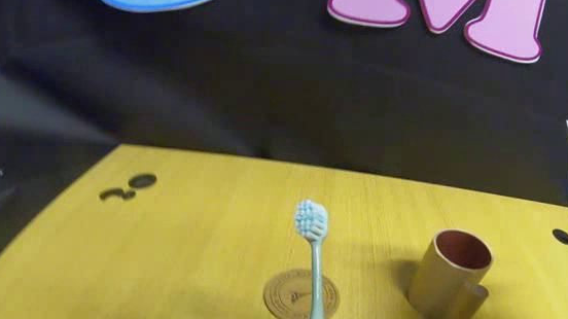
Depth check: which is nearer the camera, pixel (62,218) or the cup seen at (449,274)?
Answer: cup seen at (449,274)
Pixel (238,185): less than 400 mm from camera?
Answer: no
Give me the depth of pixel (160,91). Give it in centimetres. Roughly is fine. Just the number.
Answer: 58
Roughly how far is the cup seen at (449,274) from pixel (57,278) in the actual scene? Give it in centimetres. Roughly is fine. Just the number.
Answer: 48
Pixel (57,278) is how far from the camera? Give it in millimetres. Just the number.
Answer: 329
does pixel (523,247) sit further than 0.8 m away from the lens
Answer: no
